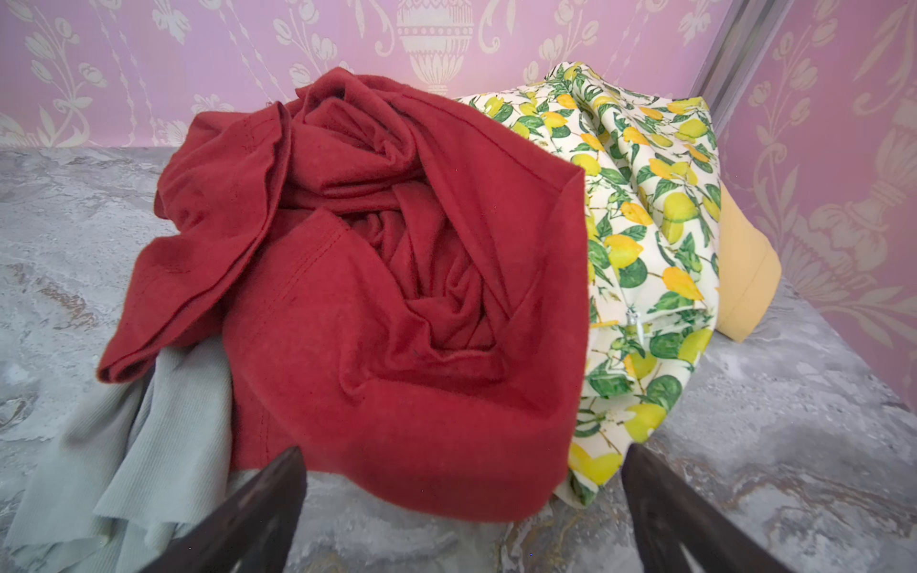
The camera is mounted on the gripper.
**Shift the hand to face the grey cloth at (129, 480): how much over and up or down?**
left: 14.5 centimetres, down: 5.1 centimetres

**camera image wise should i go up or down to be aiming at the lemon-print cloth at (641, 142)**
up

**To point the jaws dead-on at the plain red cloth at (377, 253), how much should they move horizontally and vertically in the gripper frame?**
left: 3.8 centimetres, up: 2.9 centimetres

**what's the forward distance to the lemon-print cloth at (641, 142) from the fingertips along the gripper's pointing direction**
19.8 centimetres

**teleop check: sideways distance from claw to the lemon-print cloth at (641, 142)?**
right: 14.0 centimetres

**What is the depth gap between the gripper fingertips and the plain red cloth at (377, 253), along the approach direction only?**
8.0 centimetres

